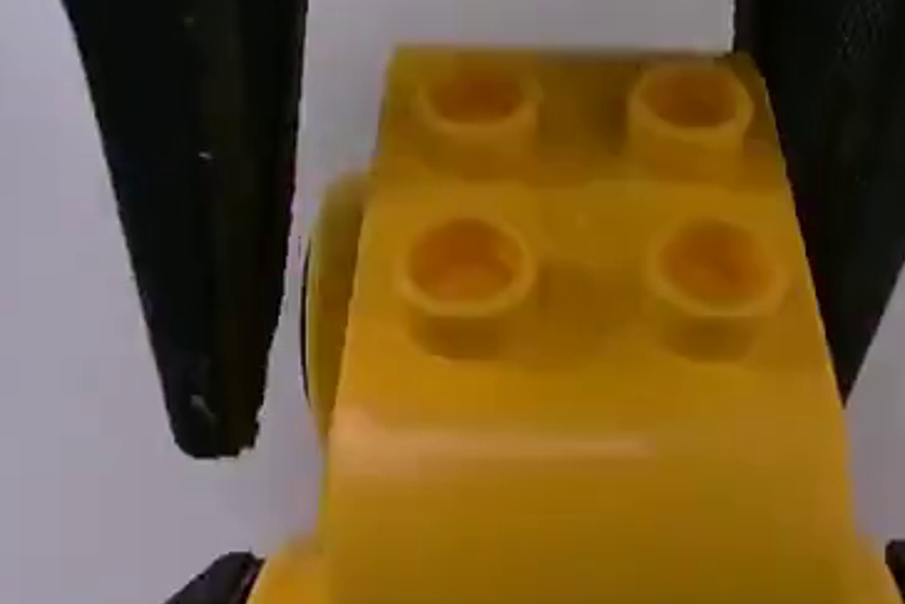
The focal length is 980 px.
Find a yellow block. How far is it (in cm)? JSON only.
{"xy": [585, 520], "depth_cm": 6.1}
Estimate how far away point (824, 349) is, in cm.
6.8
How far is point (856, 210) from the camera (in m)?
0.079
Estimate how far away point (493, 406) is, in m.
0.064
